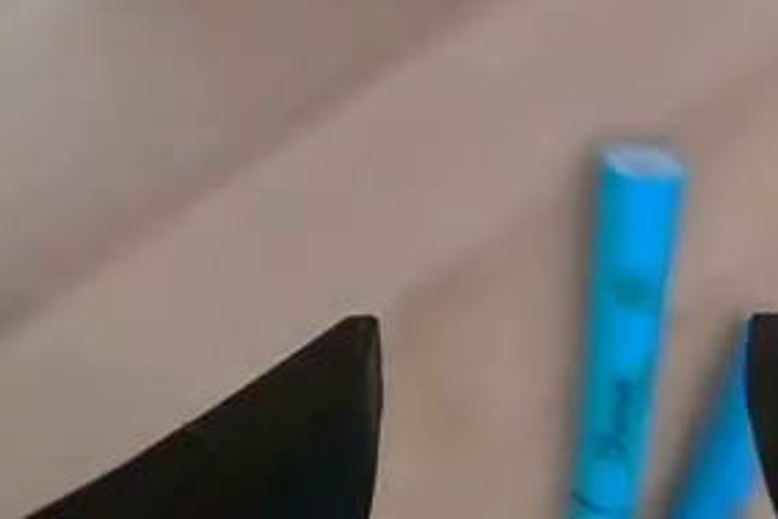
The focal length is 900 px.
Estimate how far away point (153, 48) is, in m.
0.174
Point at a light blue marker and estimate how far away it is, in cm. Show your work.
Pixel: (638, 167)
Opposite edges: (585, 362), (657, 368)
Size in pixels = √((657 − 585)² + (368 − 362)²) = 72 px
Real size ≈ 1.7 cm
Distance = focal length × real size ÷ size in pixels = 900 × 1.7 ÷ 72 = 21.2 cm
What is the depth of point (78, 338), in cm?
19.7
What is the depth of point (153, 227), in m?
0.190
